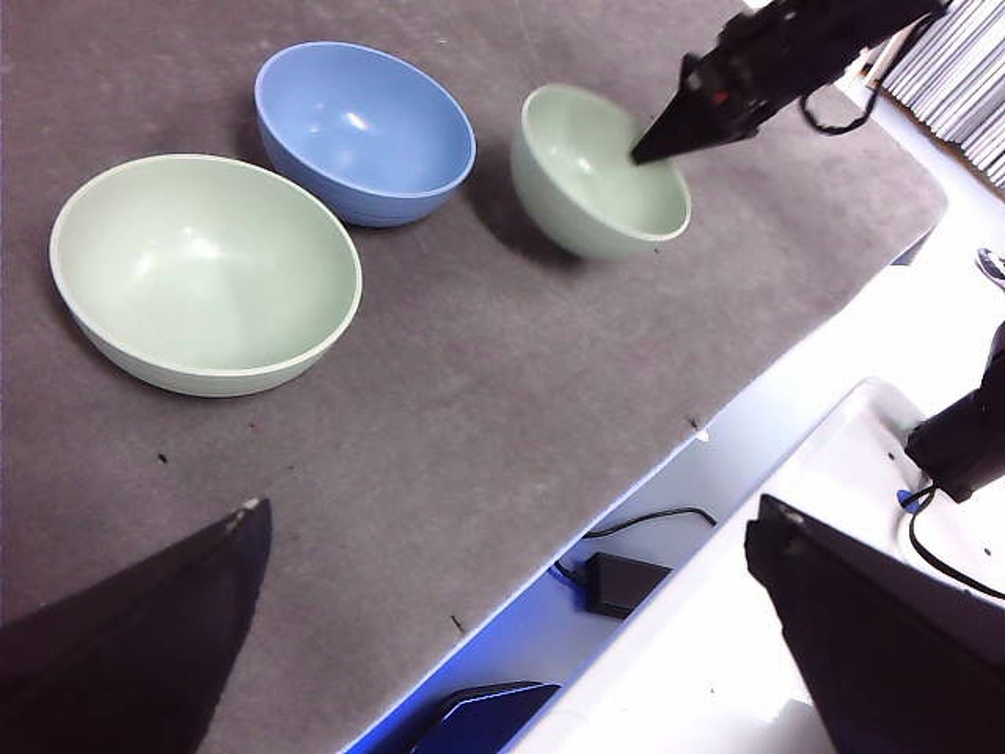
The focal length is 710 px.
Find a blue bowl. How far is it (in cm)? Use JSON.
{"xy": [365, 115], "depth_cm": 50.2}
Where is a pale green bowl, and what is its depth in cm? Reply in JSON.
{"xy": [597, 172], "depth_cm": 56.1}
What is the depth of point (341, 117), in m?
0.495
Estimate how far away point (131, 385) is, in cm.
35.1
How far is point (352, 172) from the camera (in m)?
0.489
